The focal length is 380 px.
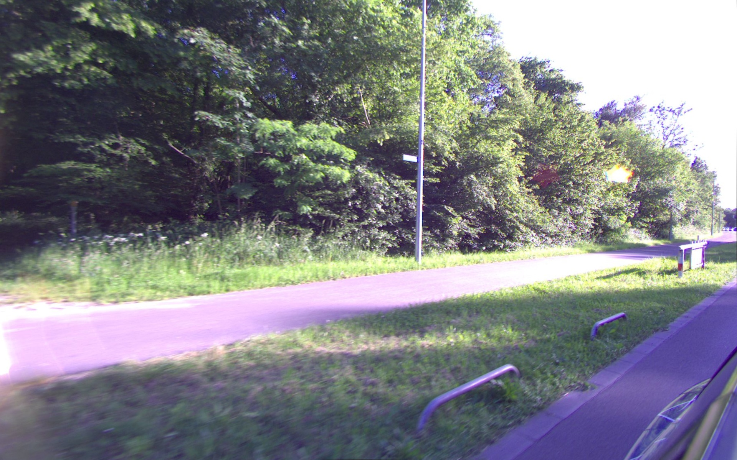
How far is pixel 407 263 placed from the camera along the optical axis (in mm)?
10765

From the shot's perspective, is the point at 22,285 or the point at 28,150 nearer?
the point at 22,285

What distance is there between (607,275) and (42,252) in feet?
46.5

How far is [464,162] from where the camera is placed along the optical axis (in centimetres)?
1423

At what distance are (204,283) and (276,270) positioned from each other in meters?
1.76

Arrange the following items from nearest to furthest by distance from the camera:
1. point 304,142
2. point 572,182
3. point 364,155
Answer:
point 304,142 < point 364,155 < point 572,182

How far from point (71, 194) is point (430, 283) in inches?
408

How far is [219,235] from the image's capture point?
10271 millimetres

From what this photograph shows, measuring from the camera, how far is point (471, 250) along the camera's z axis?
1481 cm

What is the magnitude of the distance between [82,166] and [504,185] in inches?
583

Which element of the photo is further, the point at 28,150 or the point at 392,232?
the point at 28,150

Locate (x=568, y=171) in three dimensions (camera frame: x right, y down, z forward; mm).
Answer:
(10772, -2737, 20020)

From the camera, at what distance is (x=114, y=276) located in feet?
25.0

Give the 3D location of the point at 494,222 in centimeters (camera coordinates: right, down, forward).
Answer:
(547, -11, 1590)

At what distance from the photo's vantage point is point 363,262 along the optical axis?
10.4m

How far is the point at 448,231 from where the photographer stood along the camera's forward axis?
1381 cm

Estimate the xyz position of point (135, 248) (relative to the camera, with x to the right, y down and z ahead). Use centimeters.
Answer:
(-560, 55, 934)

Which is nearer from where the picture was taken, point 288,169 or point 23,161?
point 288,169

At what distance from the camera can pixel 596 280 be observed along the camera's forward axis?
9801mm

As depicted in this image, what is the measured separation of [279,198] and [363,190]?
284cm

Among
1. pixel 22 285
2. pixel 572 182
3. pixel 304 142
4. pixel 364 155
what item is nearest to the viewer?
pixel 22 285

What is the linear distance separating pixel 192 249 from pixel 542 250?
14.1m

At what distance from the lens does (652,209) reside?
35148 mm
